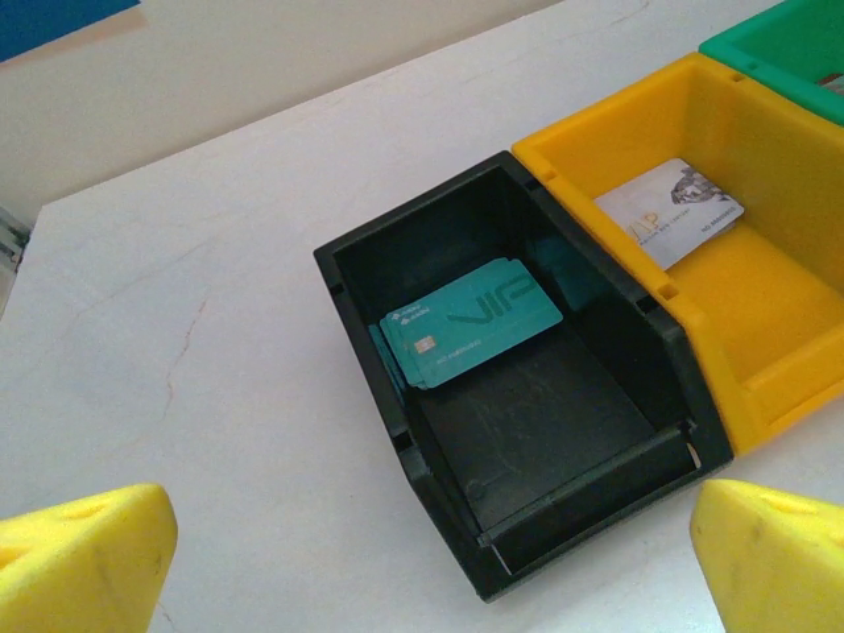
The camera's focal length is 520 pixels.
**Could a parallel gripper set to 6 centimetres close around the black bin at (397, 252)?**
no

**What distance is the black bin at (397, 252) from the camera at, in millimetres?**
290 millimetres

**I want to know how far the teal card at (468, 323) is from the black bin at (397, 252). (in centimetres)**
5.8 centimetres

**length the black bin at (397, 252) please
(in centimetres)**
17.9 centimetres

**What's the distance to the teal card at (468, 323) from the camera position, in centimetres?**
30.2 centimetres

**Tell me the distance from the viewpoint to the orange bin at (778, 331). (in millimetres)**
261 millimetres

